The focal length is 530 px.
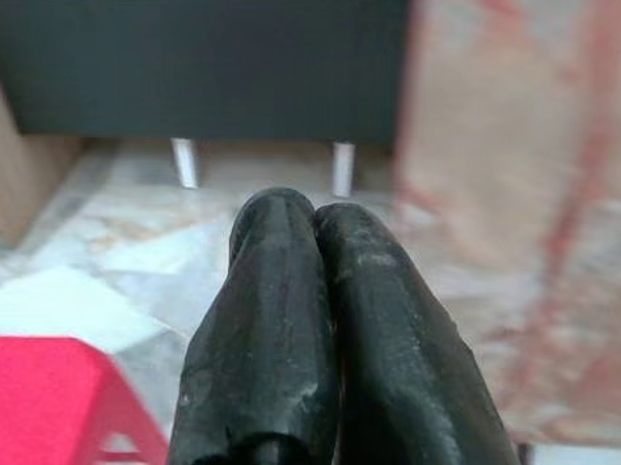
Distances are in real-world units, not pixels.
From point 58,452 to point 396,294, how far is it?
0.443m

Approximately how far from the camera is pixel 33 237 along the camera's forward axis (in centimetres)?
119.3

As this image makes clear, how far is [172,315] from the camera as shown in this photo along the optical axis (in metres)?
1.053

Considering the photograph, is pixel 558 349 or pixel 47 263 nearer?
pixel 558 349

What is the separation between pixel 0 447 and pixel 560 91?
0.507 metres

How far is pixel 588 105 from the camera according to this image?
0.377m

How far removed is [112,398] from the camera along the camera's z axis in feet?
1.556

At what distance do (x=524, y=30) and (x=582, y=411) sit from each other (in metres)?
0.457

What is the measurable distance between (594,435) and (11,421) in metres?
0.621

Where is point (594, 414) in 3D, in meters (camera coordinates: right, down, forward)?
(0.313, 0.201, 0.619)

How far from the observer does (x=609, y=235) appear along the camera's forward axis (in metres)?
0.452

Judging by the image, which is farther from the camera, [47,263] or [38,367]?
[47,263]

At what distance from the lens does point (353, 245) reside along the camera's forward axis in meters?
0.076

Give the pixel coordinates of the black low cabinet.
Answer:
(194,50)

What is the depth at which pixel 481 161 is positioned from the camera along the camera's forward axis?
16.14 inches

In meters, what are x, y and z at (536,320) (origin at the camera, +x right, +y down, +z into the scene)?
(0.214, 0.083, 0.523)

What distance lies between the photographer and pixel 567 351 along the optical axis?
55.0 cm
